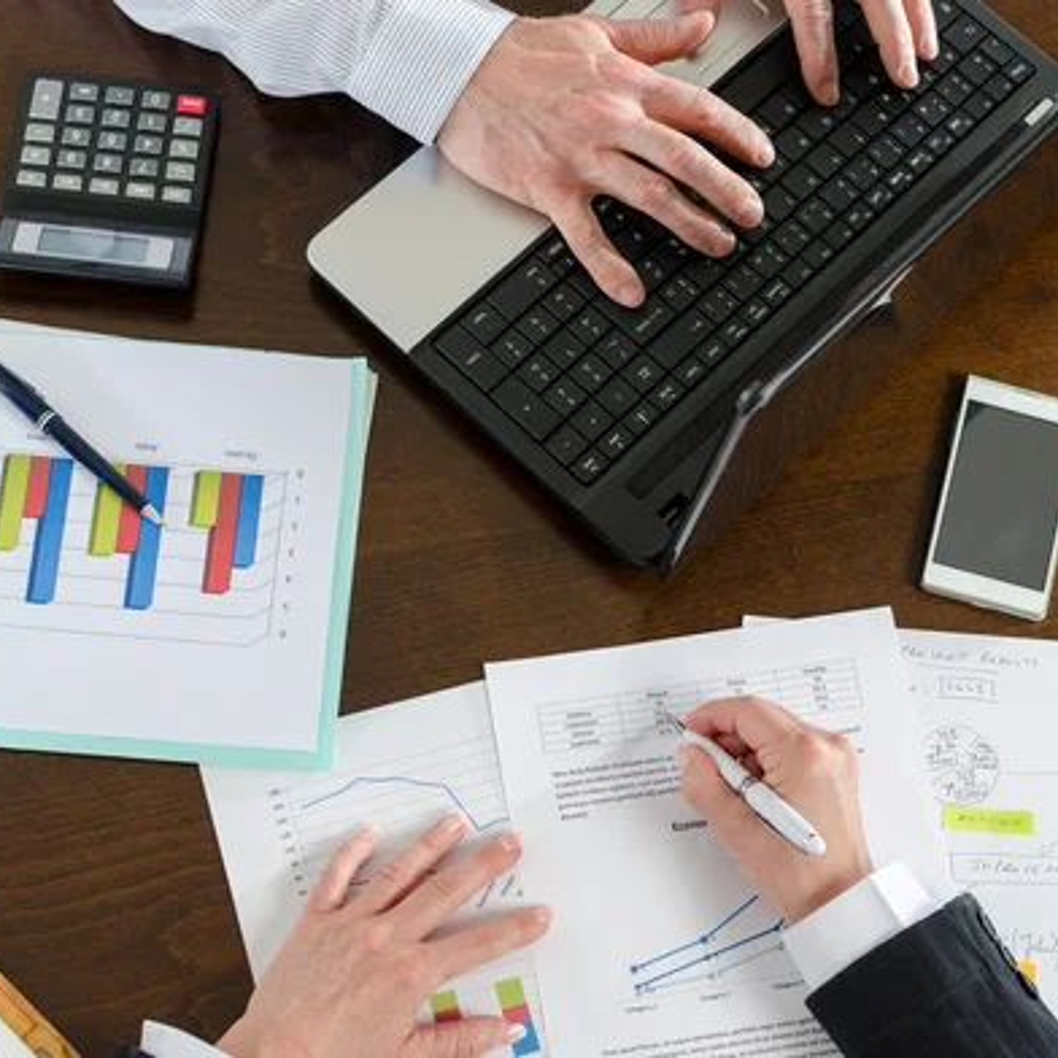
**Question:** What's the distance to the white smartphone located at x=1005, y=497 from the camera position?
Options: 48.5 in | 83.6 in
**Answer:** 48.5 in

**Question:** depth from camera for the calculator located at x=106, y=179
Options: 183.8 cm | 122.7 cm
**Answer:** 122.7 cm

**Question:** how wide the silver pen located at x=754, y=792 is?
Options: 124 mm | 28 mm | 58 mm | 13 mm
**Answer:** 13 mm

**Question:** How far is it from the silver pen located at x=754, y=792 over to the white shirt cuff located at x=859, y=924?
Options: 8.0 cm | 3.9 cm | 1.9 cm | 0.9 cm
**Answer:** 8.0 cm

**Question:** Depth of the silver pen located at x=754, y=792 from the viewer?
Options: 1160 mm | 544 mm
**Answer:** 1160 mm

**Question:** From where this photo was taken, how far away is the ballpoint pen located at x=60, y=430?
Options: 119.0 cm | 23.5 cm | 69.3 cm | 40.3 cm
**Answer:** 119.0 cm

